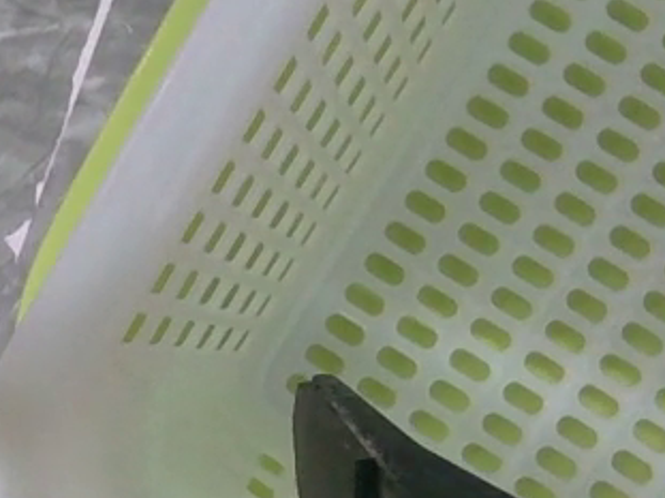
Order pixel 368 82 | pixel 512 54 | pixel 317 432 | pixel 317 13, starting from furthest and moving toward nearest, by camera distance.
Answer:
pixel 512 54 → pixel 368 82 → pixel 317 13 → pixel 317 432

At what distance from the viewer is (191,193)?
14.9 centimetres

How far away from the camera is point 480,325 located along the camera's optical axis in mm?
251

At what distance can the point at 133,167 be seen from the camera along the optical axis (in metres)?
0.141

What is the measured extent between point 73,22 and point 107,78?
1.8 centimetres

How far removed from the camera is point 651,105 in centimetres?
25.1

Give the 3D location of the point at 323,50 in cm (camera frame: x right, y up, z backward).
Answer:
(-0.2, 3.5, -16.7)

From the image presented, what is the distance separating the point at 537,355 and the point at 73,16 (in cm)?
15.4

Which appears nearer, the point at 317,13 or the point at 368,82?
the point at 317,13

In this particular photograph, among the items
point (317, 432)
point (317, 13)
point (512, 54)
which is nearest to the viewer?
point (317, 432)

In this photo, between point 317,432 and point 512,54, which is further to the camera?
point 512,54

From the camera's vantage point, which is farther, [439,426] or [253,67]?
[439,426]

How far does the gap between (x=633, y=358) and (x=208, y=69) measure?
15.7 centimetres

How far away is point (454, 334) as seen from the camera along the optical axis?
0.250 meters

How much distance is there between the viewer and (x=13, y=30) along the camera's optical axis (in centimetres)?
24.7

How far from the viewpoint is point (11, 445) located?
0.142m

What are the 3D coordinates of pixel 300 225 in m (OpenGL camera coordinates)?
(-0.008, 0.005, -0.219)

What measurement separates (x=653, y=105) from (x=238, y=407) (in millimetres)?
129

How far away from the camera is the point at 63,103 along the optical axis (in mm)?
249

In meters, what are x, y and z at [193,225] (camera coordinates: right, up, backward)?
(-0.024, 0.004, -0.158)

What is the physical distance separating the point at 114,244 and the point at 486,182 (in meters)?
0.130

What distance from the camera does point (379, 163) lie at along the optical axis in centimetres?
24.3

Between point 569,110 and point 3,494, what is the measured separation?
17.2 cm
